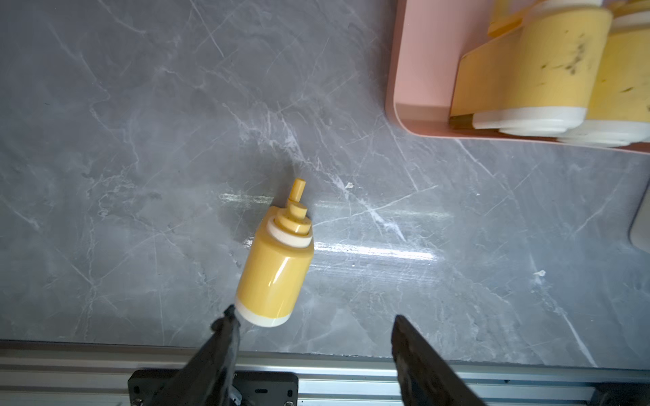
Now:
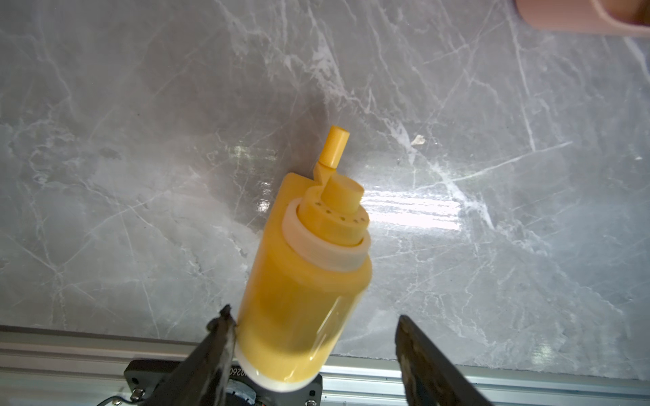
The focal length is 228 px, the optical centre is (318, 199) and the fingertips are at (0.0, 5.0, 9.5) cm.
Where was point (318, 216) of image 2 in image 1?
[284, 220]
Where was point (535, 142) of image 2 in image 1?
[416, 185]
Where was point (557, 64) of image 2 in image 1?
[417, 145]
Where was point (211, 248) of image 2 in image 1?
[215, 261]
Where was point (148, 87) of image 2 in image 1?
[187, 157]
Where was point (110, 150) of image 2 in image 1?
[156, 193]
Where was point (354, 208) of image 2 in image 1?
[303, 216]
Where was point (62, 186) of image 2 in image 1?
[117, 218]
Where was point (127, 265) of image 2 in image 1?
[150, 277]
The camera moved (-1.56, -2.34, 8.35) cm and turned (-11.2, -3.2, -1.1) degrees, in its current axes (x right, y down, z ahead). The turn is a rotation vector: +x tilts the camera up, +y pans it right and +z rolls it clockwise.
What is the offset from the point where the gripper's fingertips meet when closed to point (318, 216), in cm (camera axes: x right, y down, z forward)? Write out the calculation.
Match in image 1: (284, 220)
Lens distortion: small
Corrected for the turn = (284, 220) rotated by (11.2, 3.2, 1.1) degrees = (297, 175)
Parallax in y = 175 - 216 = -41 px
Pixels from centre = 175 - 199 = -24 px
Depth = (focal length × move down - pixels from centre × move ahead) / parallax = (228 × (-2.34) - (-24) × 8.35) / (-41) = (-533.52 - (-200.4)) / (-41) = -333.12 / (-41) = 8.1 cm
Right of the camera = (x - centre x) × depth / focal length = (318 - 318) × 8.1 / 228 = 0.0 cm
Down from the camera = (y - centre y) × depth / focal length = (216 - 199) × 8.1 / 228 = 0.6 cm
Offset = (right, down, depth) - fingertips = (0.0, 0.6, 8.1) - (0.0, 5.0, 9.5) = (0.0, -4.4, -1.4) cm
If I closed now, would that point be between the fingertips? no
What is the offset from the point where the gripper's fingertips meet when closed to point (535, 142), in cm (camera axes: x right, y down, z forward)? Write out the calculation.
Match in image 1: (416, 185)
Lens distortion: small
Corrected for the turn = (416, 185) rotated by (11.2, 3.2, 1.1) degrees = (436, 140)
Parallax in x = 436 - 535 = -99 px
Pixels from centre = 436 - 318 = 118 px
Depth = (focal length × move right - pixels from centre × move ahead) / parallax = (228 × (-1.56) - 118 × 8.35) / (-99) = (-355.68 - 985.3) / (-99) = -1340.98 / (-99) = 13.5 cm
Right of the camera ≈ 12.9 cm
Down from the camera ≈ -3.2 cm
Offset = (right, down, depth) - fingertips = (12.9, -3.2, 13.5) - (0.0, 5.0, 9.5) = (12.9, -8.2, 4.0) cm
If I closed now, would that point be between the fingertips? no
